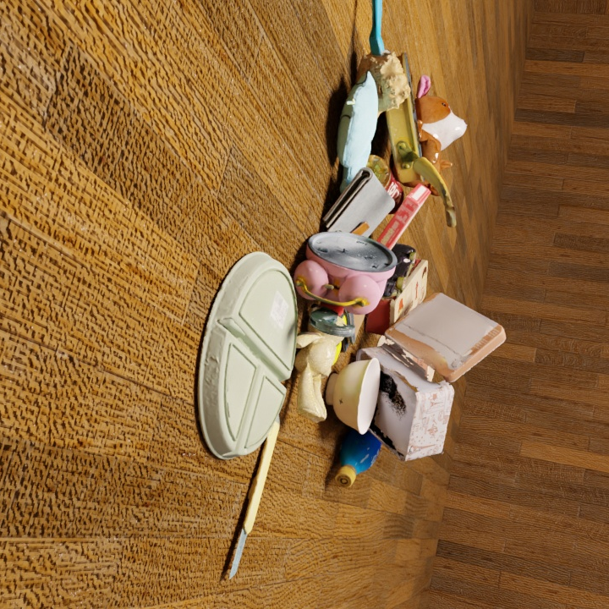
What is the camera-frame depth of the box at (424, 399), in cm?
126.9
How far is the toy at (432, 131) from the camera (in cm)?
139.5
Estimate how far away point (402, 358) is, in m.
1.459
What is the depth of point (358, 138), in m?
1.026
